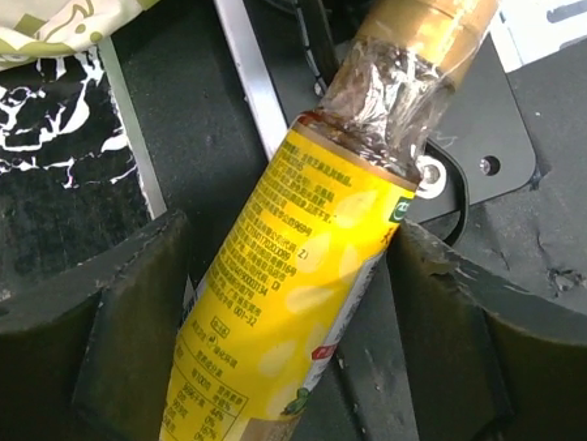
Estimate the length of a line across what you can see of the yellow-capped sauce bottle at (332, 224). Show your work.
Actual size ≈ 3.4 cm
Edge pixels: (258, 185), (384, 251)
Size in pixels = sqrt((384 - 258)^2 + (251 - 185)^2) = 142 px
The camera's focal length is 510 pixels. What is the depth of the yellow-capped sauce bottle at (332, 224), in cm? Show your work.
Depth = focal length * actual size / size in pixels = 510 * 3.4 / 142 = 12.2 cm
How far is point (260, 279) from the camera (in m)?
0.116
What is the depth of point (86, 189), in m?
0.174
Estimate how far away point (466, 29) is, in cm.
11.4
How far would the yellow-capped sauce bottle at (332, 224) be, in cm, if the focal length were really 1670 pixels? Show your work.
Depth = focal length * actual size / size in pixels = 1670 * 3.4 / 142 = 40.0 cm
